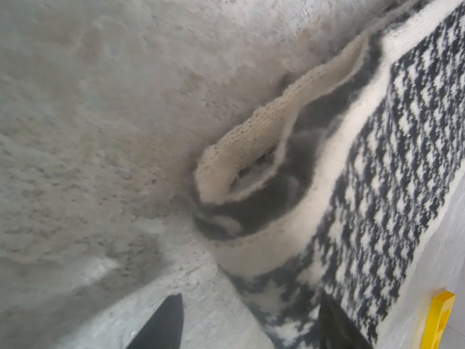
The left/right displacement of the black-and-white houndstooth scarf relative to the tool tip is 8.9 centimeters to the right.
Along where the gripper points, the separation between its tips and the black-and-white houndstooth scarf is 9.6 centimeters.
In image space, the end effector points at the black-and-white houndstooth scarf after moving up.
